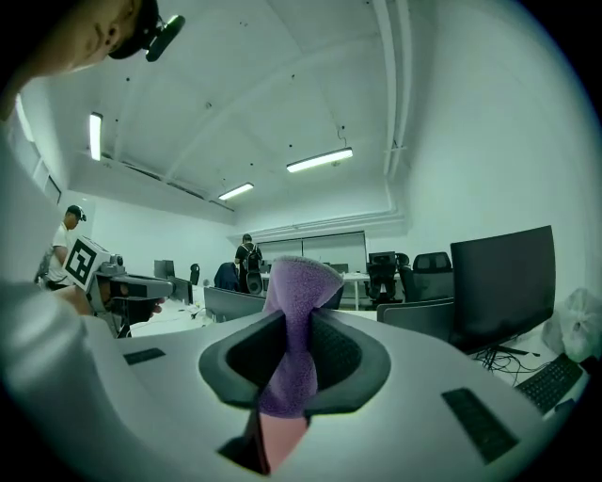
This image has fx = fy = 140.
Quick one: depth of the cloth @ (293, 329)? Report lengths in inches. 3.6 inches
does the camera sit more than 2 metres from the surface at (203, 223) yes
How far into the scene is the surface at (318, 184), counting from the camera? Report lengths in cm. 355.6 centimetres
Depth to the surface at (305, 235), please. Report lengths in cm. 405.1 centimetres
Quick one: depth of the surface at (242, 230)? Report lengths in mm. 4740 millimetres
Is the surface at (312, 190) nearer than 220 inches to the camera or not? yes
